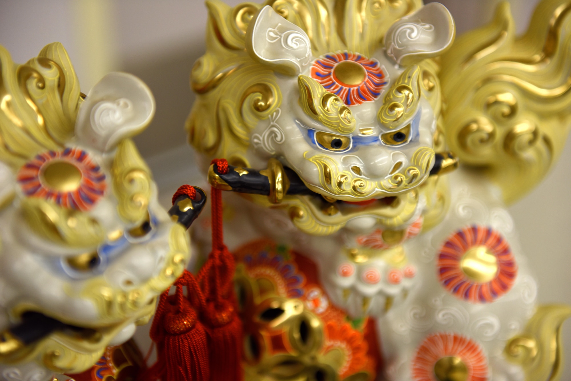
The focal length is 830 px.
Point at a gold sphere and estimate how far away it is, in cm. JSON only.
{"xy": [61, 176], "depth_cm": 31.1}
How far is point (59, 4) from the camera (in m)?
0.449
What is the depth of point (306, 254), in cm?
43.7
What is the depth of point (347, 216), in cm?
38.5
